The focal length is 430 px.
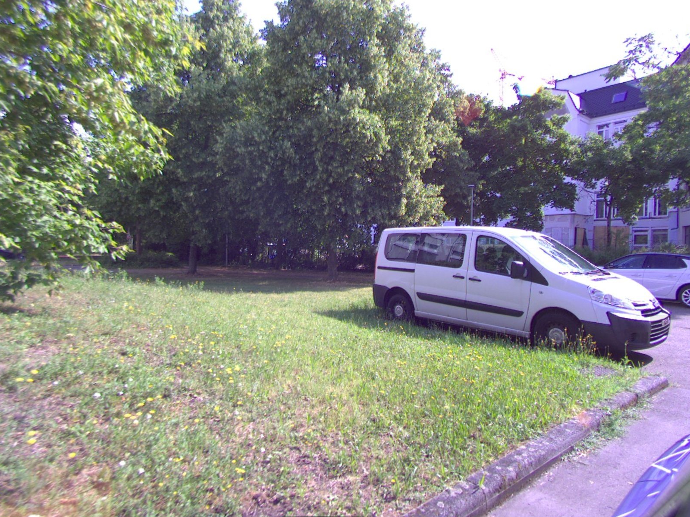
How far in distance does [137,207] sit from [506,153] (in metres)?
18.2

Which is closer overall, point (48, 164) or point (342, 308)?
point (48, 164)

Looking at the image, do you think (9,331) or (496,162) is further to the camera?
(496,162)

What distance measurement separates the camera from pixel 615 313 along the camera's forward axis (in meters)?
5.70

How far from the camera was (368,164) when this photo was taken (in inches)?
619

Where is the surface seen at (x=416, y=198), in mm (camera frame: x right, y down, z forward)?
(2505, -2026, 15272)

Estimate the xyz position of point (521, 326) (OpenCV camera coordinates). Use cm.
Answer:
(261, 97, 655)

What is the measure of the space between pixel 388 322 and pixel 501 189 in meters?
21.9

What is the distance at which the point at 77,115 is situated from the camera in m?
3.00

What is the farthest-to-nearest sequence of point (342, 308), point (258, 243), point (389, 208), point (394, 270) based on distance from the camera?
point (258, 243), point (389, 208), point (342, 308), point (394, 270)

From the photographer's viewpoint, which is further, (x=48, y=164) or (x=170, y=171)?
(x=170, y=171)

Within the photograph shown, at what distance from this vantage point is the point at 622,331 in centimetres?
566

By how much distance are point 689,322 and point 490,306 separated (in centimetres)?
556

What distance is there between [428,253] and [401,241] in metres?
0.61

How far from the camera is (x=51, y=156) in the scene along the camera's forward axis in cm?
481

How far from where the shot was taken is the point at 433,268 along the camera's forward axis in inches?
304

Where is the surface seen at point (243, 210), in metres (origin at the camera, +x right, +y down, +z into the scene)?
(-4.05, -1.84, 16.89)

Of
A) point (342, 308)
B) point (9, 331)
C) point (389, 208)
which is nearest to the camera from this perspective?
point (9, 331)

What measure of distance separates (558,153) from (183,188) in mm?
18059

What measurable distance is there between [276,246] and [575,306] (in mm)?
22892

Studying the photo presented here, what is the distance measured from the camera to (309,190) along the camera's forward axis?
49.7ft

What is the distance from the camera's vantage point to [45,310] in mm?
4807

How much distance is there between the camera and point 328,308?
947cm
